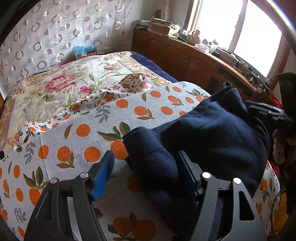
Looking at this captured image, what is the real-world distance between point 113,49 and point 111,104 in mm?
1787

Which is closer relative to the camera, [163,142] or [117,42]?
[163,142]

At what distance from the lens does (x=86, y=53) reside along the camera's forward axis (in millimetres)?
1097

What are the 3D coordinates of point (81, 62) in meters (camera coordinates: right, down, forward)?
(-0.560, -0.558, 0.798)

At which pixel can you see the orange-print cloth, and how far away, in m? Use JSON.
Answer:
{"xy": [77, 140], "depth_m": 0.126}

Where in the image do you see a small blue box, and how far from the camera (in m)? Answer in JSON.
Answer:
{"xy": [84, 52], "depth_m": 1.089}

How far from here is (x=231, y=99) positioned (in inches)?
5.46

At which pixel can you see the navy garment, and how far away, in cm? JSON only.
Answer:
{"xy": [212, 135], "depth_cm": 11.5}

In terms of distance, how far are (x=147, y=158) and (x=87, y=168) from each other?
0.067m

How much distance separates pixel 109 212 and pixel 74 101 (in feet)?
1.878

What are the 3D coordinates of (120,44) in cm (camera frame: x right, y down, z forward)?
(-38.5, -129.5, 146.3)

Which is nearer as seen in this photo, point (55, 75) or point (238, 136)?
point (238, 136)

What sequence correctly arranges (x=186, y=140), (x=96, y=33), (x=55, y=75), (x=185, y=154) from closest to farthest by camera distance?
(x=185, y=154) → (x=186, y=140) → (x=55, y=75) → (x=96, y=33)

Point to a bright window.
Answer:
[259,37]

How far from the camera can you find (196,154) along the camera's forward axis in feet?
0.388

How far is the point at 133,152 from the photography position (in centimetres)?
11.2

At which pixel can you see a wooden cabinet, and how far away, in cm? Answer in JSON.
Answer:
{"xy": [183, 56], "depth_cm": 108.9}

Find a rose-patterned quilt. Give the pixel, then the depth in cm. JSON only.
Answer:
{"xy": [61, 83], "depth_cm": 59.3}

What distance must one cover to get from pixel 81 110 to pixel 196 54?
1192 millimetres

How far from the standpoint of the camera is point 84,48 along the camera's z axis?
111.3 centimetres

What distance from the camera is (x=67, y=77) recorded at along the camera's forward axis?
63.8 centimetres

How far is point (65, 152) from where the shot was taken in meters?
0.113

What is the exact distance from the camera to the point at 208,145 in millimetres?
116
